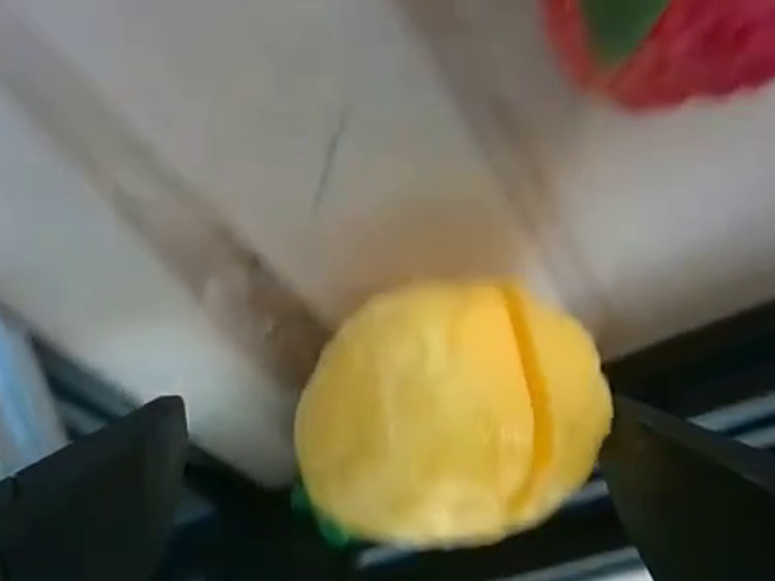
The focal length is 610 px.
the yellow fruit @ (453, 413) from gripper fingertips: 0.013 meters
